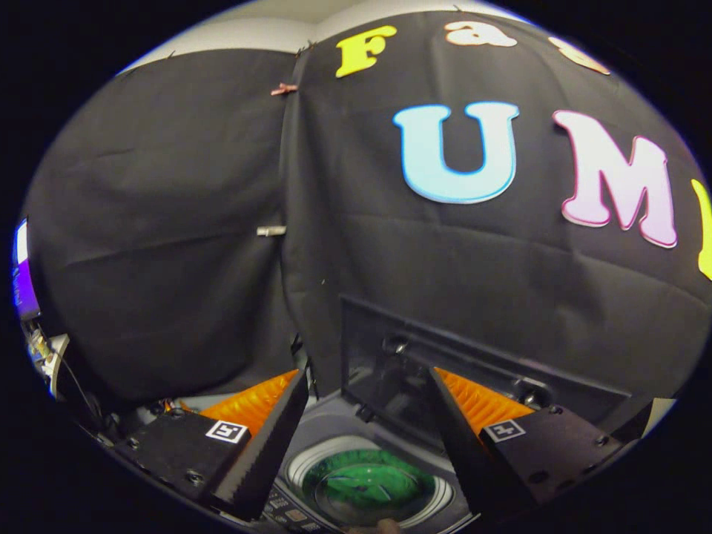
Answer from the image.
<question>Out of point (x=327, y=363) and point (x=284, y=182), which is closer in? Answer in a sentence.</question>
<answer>That's point (x=284, y=182).</answer>
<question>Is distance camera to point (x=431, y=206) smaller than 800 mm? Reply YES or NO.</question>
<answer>YES</answer>
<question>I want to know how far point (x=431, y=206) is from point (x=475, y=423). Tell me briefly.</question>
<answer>Around 542 mm, point to point.</answer>
